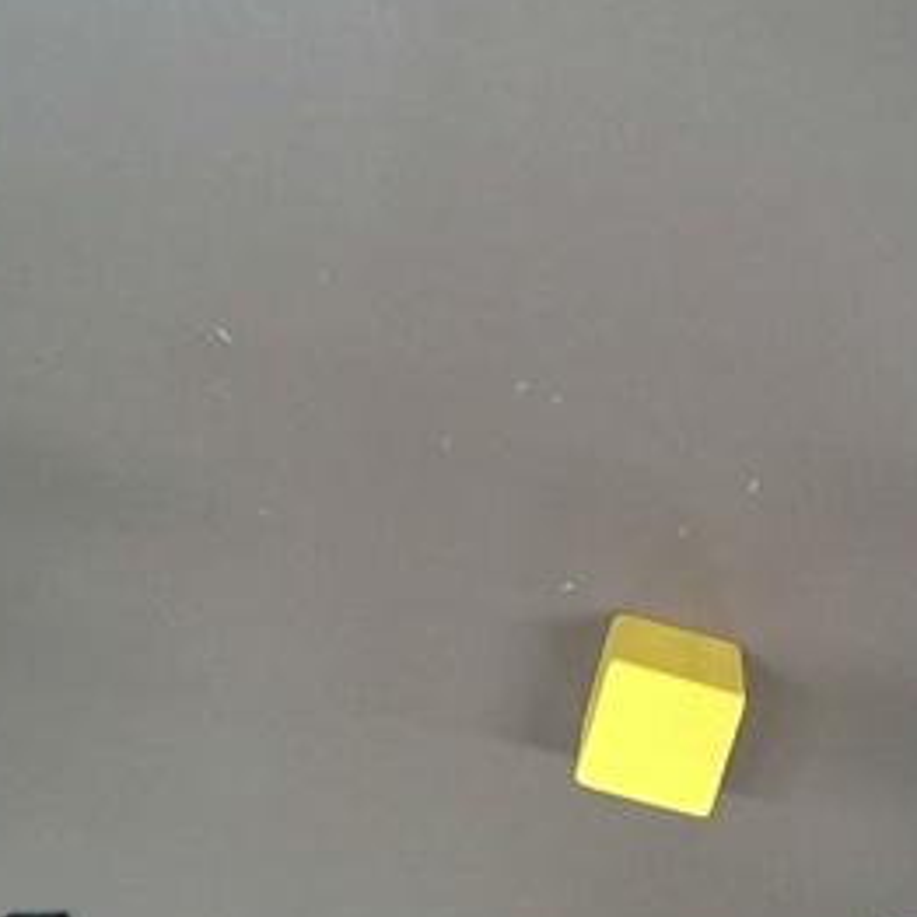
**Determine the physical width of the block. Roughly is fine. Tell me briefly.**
5 cm, roughly.

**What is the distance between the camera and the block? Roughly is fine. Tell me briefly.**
I'd say 47 cm.

